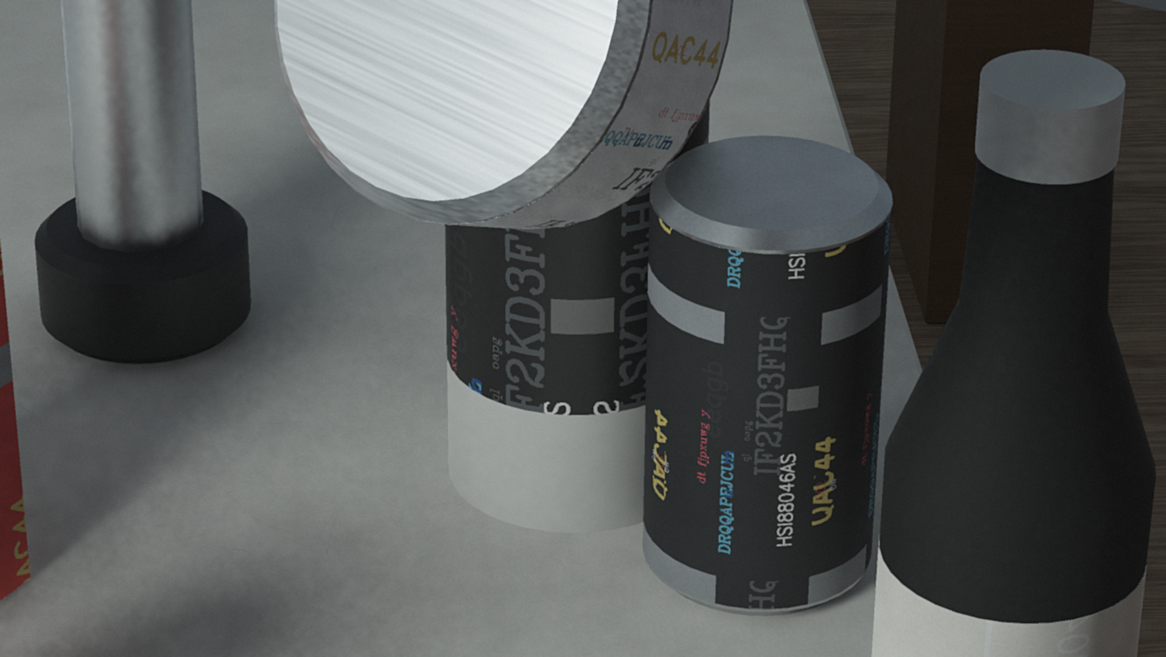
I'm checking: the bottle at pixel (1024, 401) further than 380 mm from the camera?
yes
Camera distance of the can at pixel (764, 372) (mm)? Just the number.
863
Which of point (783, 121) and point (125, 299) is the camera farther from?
point (783, 121)
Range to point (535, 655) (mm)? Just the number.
888
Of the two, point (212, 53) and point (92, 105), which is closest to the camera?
point (92, 105)
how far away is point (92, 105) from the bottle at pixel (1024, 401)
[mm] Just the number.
409
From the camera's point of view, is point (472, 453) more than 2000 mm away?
no
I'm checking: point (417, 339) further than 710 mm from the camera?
yes
